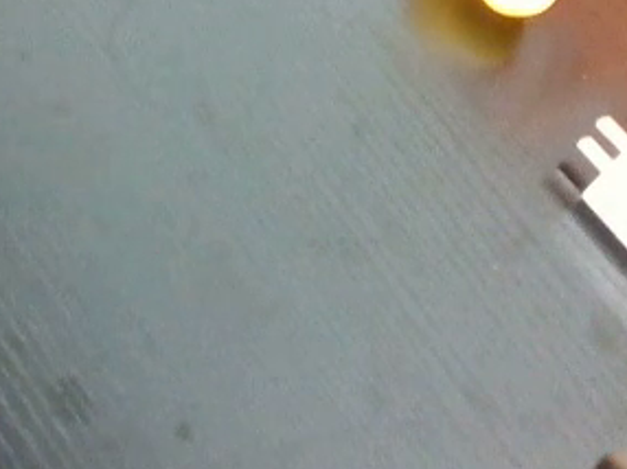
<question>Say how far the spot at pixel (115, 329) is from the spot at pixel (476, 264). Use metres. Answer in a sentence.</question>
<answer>The spot at pixel (115, 329) and the spot at pixel (476, 264) are 0.129 metres apart.</answer>
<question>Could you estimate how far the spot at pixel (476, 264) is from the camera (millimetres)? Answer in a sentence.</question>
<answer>The depth of the spot at pixel (476, 264) is 451 millimetres.</answer>
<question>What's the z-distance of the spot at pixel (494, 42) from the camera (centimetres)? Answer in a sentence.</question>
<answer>The camera is separated from the spot at pixel (494, 42) by 50.7 centimetres.</answer>
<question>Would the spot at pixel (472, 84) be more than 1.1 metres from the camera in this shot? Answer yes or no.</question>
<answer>No.</answer>
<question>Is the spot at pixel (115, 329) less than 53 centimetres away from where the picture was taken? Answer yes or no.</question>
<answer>Yes.</answer>
